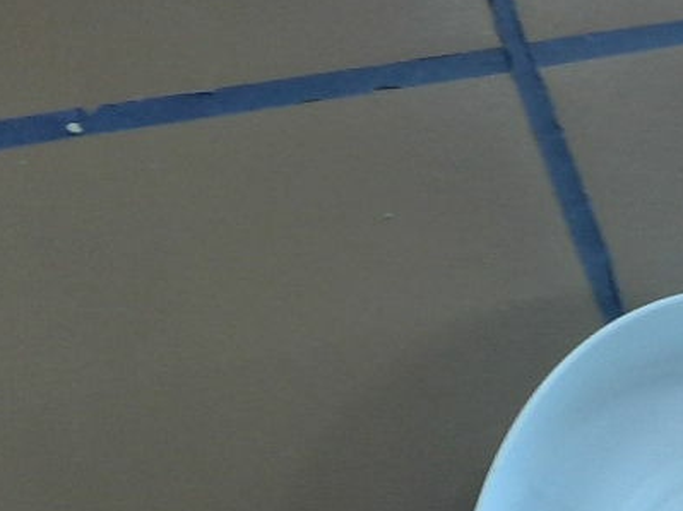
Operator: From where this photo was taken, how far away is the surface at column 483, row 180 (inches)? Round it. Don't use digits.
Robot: Ten inches
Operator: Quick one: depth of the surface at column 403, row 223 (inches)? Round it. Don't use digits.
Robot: Nine inches
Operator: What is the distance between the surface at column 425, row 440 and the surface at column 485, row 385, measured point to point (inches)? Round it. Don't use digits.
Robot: One inch
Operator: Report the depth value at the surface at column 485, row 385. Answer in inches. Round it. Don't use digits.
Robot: Nine inches
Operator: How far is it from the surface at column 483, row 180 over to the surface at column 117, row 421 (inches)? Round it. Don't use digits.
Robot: Five inches
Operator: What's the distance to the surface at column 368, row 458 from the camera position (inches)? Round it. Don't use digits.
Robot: Eight inches
